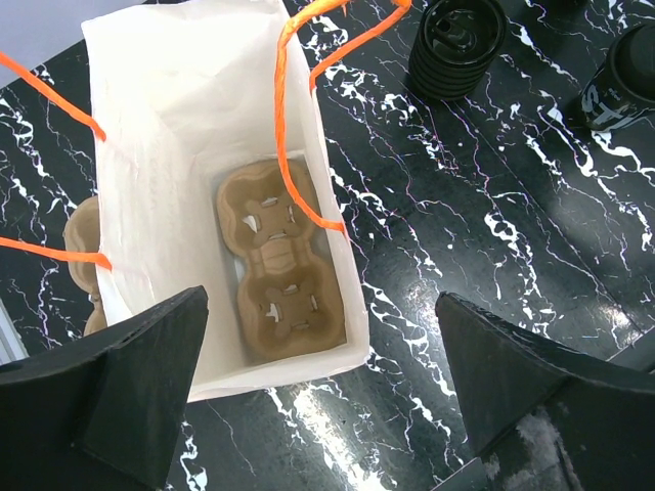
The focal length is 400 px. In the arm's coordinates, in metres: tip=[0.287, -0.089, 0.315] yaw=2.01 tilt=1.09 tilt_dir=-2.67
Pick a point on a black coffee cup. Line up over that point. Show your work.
Black coffee cup: at (617, 97)
Going straight down, the gripper lands at: (340, 325)
Error right in the picture ≈ 0.280 m
Error up in the picture ≈ 0.225 m
Picture right, in the arm's axes = (cos(yaw), sin(yaw)) = (cos(2.01), sin(2.01)) = (-0.425, 0.905)
Picture up, in the arm's axes = (-sin(yaw), cos(yaw)) = (-0.905, -0.425)
Move = error right * picture right + error up * picture up = 0.280 * (-0.425, 0.905) + 0.225 * (-0.905, -0.425) = (-0.323, 0.158) m
Target = tip + move = (0.287, -0.089) + (-0.323, 0.158) = (-0.036, 0.069) m
Distance to move = sqrt((-0.323)^2 + 0.158^2) = 0.360 m
Lined up before moving (within 0.02 m)? 0.360 >= 0.02, so no
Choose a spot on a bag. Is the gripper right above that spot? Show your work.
Bag: at (187, 99)
Going straight down, the gripper lands at: (340, 325)
Error right in the picture ≈ -0.114 m
Error up in the picture ≈ 0.163 m
Picture right, in the arm's axes = (cos(yaw), sin(yaw)) = (cos(2.01), sin(2.01)) = (-0.425, 0.905)
Picture up, in the arm's axes = (-sin(yaw), cos(yaw)) = (-0.905, -0.425)
Move = error right * picture right + error up * picture up = -0.114 * (-0.425, 0.905) + 0.163 * (-0.905, -0.425) = (-0.099, -0.172) m
Target = tip + move = (0.287, -0.089) + (-0.099, -0.172) = (0.188, -0.261) m
Distance to move = sqrt((-0.099)^2 + (-0.172)^2) = 0.198 m
Lined up (within 0.02 m)? 0.198 >= 0.02, so no
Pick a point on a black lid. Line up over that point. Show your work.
Black lid: at (636, 51)
Going straight down, the gripper lands at: (340, 325)
Error right in the picture ≈ 0.280 m
Error up in the picture ≈ 0.253 m
Picture right, in the arm's axes = (cos(yaw), sin(yaw)) = (cos(2.01), sin(2.01)) = (-0.425, 0.905)
Picture up, in the arm's axes = (-sin(yaw), cos(yaw)) = (-0.905, -0.425)
Move = error right * picture right + error up * picture up = 0.280 * (-0.425, 0.905) + 0.253 * (-0.905, -0.425) = (-0.348, 0.146) m
Target = tip + move = (0.287, -0.089) + (-0.348, 0.146) = (-0.061, 0.057) m
Distance to move = sqrt((-0.348)^2 + 0.146^2) = 0.377 m
Lined up before moving (within 0.02 m)? 0.377 >= 0.02, so no
